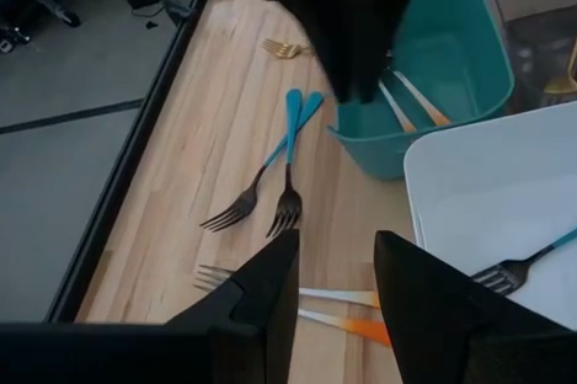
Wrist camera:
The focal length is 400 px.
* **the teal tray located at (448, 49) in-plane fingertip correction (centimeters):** right 14, up 4
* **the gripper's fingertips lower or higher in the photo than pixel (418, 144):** lower
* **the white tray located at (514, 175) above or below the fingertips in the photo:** above
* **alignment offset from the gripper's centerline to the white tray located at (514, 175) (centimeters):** right 15, down 4
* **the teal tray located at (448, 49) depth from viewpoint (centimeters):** 43
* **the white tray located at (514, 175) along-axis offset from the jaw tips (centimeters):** 20
